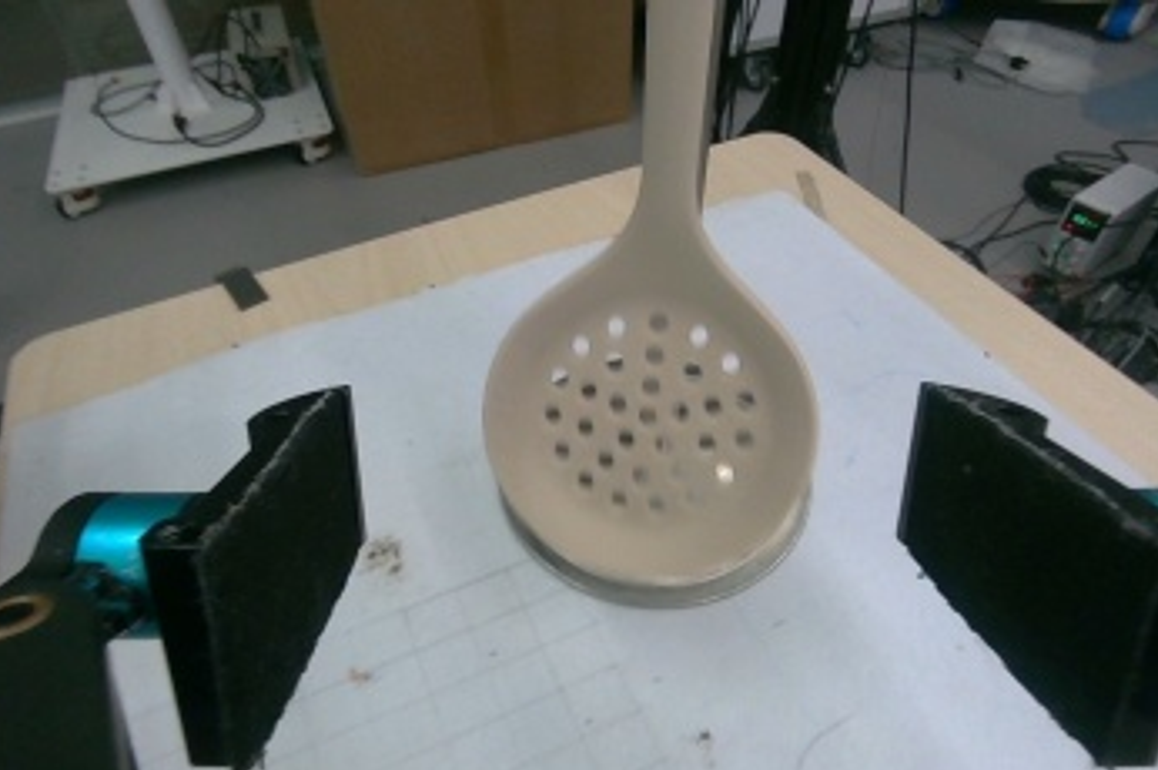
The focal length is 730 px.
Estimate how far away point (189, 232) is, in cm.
168.3
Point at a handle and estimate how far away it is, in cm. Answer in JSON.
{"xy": [681, 159], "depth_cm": 18.7}
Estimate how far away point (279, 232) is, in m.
1.668
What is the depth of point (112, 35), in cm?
213.4
